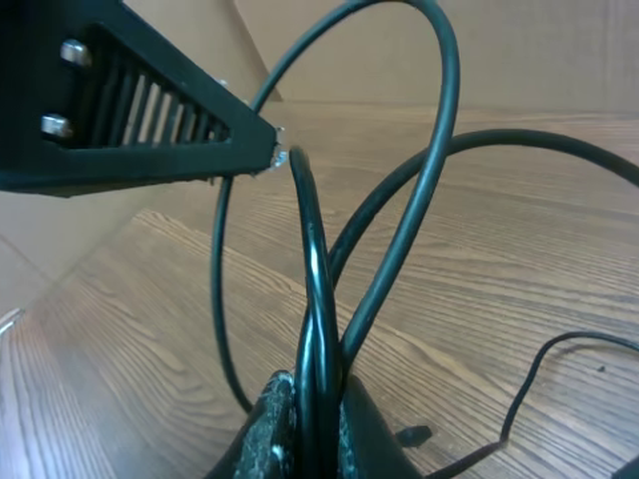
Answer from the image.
[request] Point [514, 242] — depth (inches)? Round it. Just the number.
[reply] 17
[request] I'd like the distance from the camera to point [140, 48]. (Unit: inches) Round it. Just the number.
[reply] 5
[request] In terms of depth, which comes first from the camera: point [535, 60] or point [477, 373]?
[reply] point [477, 373]
